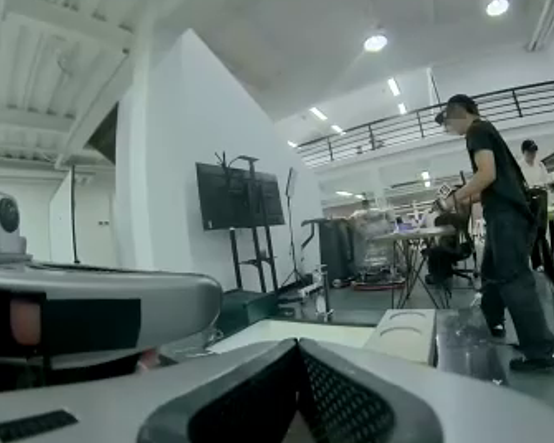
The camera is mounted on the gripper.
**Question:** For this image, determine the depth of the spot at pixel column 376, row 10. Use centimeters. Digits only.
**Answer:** 396.3

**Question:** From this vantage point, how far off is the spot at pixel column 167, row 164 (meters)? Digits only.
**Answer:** 1.343

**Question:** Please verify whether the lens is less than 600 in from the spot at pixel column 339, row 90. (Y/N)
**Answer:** Y

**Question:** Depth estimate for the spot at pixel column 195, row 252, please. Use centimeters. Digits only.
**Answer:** 228.2

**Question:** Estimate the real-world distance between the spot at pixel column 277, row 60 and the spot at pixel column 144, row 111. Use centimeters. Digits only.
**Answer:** 534.7

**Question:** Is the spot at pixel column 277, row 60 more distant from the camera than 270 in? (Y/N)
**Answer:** N

